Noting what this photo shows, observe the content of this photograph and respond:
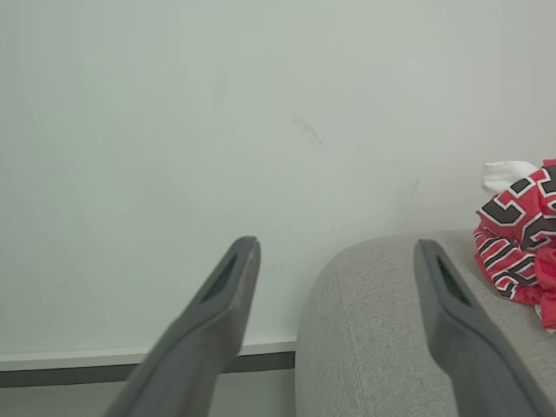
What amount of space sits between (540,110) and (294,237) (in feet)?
1.314

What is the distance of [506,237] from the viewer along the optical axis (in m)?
0.305

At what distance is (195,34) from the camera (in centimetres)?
47.6

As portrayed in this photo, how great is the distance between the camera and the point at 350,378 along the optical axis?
294mm

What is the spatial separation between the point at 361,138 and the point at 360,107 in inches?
1.61

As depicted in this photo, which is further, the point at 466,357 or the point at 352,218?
the point at 352,218

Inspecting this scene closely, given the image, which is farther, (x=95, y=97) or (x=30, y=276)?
(x=30, y=276)

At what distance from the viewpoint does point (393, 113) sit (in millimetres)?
511

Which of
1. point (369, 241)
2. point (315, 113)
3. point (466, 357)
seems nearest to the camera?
point (466, 357)

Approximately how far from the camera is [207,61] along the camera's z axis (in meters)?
0.489

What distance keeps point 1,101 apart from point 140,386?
1.835ft

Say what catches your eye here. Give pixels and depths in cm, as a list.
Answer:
- sofa (392, 387): 26.2 cm

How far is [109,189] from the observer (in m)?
0.559

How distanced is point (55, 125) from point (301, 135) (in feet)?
0.985

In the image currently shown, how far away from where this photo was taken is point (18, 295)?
63.1 centimetres

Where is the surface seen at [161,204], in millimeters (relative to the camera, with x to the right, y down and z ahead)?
(-158, -5, 568)

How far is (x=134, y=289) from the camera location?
628 millimetres

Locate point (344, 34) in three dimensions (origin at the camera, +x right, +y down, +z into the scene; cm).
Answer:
(8.0, -21.1, 47.2)
